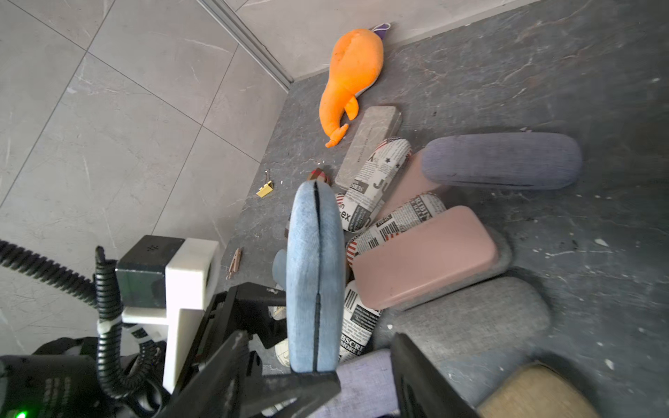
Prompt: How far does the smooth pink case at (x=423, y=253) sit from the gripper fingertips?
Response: The smooth pink case at (x=423, y=253) is 8.7 inches away.

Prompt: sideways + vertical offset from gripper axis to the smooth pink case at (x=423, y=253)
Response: The in-plane displacement from the gripper axis to the smooth pink case at (x=423, y=253) amounts to 4.7 inches right and 3.2 inches down.

